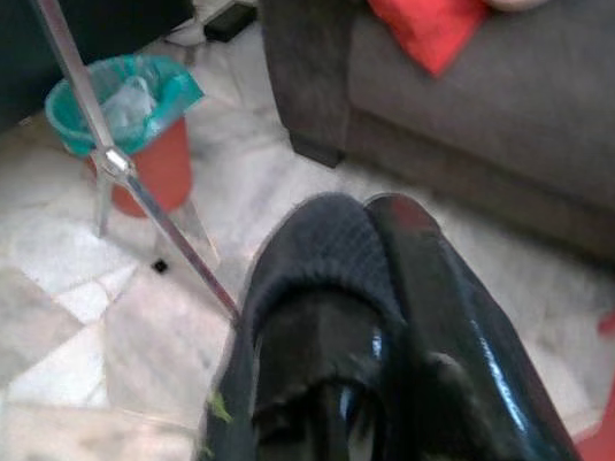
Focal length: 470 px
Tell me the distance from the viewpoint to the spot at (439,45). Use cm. 68.5 centimeters
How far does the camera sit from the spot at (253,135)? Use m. 1.190 meters
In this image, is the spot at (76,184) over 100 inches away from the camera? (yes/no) no
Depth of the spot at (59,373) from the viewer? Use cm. 78.6 centimeters
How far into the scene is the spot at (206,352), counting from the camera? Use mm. 812 millimeters
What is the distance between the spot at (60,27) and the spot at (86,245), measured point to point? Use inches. 21.9 inches
